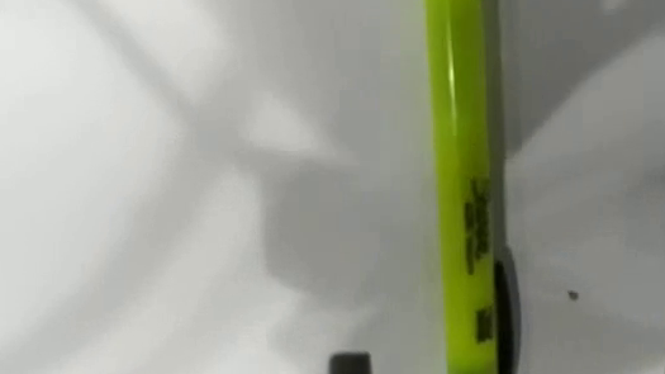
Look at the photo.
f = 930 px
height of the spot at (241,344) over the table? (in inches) approximately 0.0 inches
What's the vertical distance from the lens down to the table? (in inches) approximately 7.7 inches
